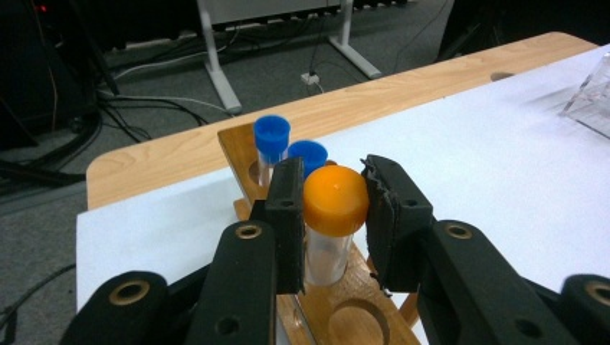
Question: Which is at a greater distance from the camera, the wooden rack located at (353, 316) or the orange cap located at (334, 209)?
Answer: wooden rack

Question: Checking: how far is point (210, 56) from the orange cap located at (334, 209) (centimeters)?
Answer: 161.5

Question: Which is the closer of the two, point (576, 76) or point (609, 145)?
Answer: point (609, 145)

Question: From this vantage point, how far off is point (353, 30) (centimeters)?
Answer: 202.5

